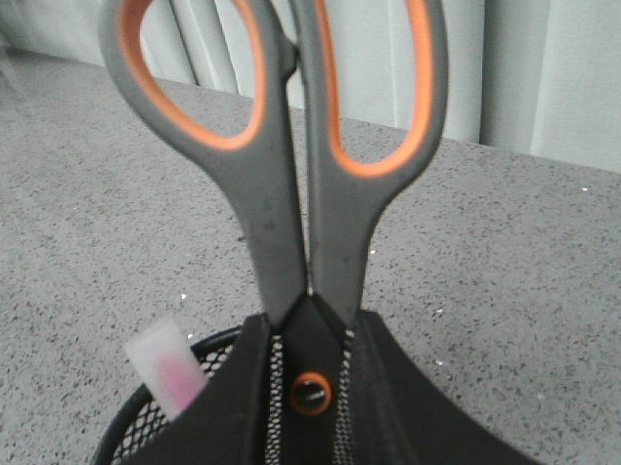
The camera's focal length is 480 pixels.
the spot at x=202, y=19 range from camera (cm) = 49.1
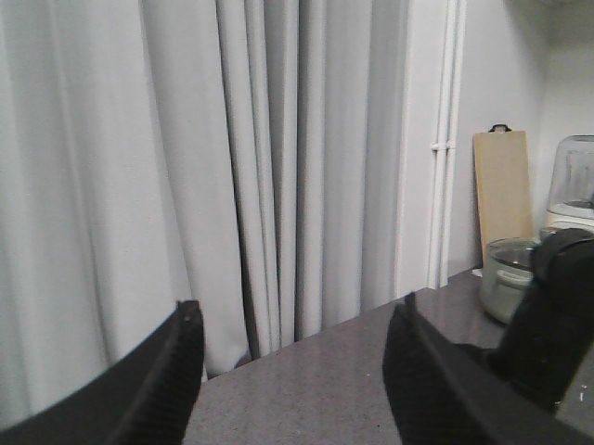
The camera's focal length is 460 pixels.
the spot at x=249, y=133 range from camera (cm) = 73.5
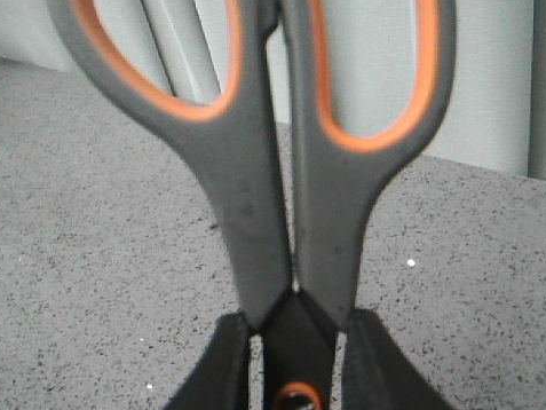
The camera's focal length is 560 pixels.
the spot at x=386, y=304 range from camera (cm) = 28.9
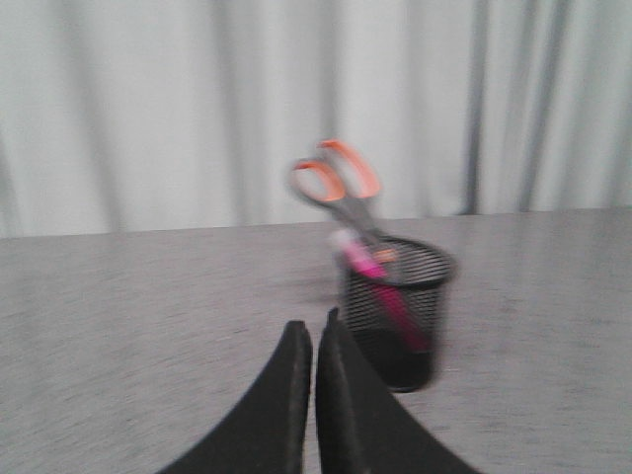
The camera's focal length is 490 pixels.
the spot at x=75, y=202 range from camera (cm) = 58.7
